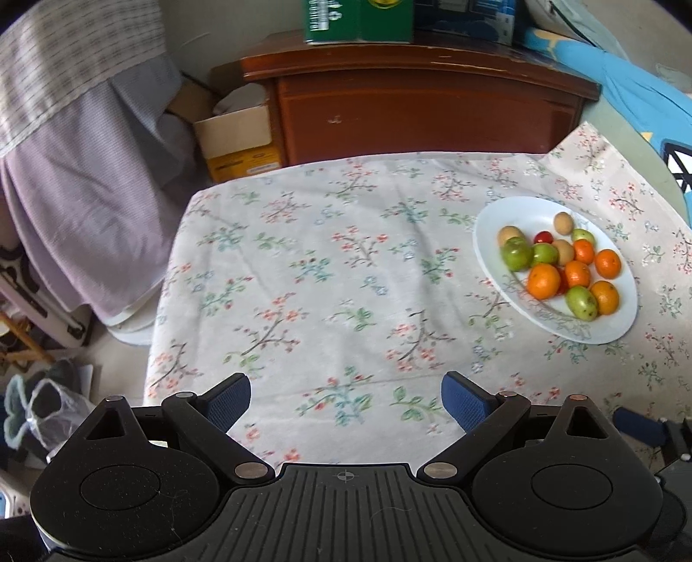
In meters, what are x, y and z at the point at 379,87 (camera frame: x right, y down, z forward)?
(0.038, -0.247, 0.318)

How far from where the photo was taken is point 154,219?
45.0cm

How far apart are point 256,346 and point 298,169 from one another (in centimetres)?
24.8

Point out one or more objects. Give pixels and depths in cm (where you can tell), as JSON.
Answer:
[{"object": "open cardboard box", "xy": [235, 138], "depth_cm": 45.8}, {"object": "round white plate", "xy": [493, 255], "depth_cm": 28.8}, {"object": "lilac draped fabric", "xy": [82, 202], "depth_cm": 36.3}, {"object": "pale floral-print tablecloth", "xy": [328, 276], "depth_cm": 29.5}, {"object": "green carton", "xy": [358, 19]}, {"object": "dark red-brown wooden cabinet", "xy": [414, 108], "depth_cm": 34.5}]

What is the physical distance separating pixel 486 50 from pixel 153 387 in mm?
521

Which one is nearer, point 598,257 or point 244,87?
point 598,257

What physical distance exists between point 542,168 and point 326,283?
1.210ft

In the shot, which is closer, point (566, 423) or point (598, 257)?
point (566, 423)

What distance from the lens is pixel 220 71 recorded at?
572mm

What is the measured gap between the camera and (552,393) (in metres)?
0.213

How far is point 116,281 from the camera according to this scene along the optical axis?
1.539ft

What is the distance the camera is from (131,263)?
0.477 meters

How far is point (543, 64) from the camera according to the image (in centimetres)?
29.1

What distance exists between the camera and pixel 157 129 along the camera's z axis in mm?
377

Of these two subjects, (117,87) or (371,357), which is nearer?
(371,357)

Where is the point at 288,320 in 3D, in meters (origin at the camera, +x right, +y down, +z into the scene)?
(-0.049, 0.018, 0.267)

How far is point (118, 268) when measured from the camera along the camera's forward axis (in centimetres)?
46.3

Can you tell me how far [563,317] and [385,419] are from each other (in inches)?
7.19
